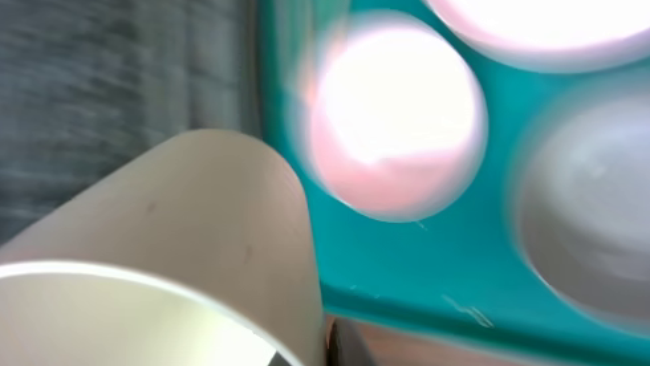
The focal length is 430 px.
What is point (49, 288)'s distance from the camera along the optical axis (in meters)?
0.095

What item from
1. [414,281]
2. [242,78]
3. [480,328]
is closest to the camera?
[480,328]

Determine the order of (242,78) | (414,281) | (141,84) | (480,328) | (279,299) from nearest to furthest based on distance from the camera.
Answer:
(279,299)
(480,328)
(414,281)
(242,78)
(141,84)

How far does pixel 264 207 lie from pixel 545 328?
0.252 metres

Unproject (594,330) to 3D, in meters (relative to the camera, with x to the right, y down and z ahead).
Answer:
(0.163, 0.089, 0.259)

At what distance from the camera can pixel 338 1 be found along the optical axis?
0.312m

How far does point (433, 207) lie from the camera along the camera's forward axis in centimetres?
29.9

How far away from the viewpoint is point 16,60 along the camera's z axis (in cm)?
50.6

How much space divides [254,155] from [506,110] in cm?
20.6

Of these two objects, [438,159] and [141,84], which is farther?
[141,84]

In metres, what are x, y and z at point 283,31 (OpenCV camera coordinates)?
(-0.032, -0.118, 0.333)

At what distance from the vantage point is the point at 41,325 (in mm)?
94

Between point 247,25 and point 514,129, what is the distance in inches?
8.30

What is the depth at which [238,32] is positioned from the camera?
33.4 cm

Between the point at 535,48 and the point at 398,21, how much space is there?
0.090m

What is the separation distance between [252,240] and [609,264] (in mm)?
244

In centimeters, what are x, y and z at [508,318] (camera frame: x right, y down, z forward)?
(12.1, 9.0, 28.3)

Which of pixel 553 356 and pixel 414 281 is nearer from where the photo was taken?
pixel 553 356

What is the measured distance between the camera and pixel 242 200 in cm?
9.0

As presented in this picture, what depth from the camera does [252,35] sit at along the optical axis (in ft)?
1.108

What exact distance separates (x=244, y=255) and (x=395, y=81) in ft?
0.805

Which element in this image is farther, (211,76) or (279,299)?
(211,76)

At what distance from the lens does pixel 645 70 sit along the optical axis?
0.755 feet
